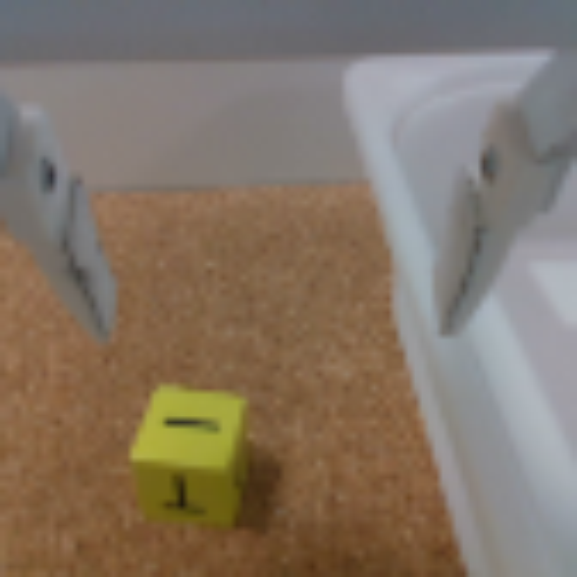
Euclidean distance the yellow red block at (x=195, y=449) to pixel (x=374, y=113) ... 6 in
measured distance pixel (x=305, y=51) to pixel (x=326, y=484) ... 11 in
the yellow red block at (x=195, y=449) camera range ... 10 in
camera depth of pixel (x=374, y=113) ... 12 in
